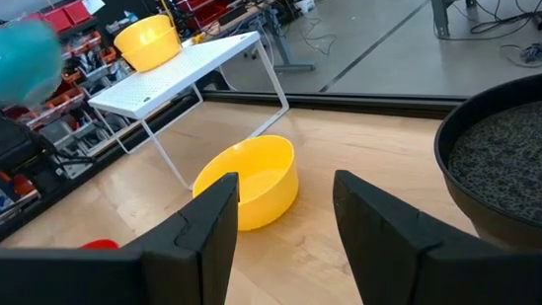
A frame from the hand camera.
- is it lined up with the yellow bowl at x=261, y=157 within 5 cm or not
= nope
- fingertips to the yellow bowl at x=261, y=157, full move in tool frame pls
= left 0.1 cm, down 11.2 cm, forward 25.6 cm
